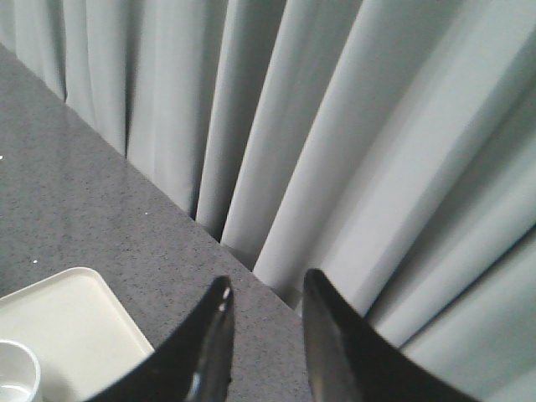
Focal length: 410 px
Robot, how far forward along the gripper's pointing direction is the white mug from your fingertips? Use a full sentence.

The approach-axis offset between the TCP and the white mug is 9.8 inches.

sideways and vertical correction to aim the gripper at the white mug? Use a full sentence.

The alignment correction needed for the white mug in the gripper's own frame is 10.5 inches left and 10.1 inches down.

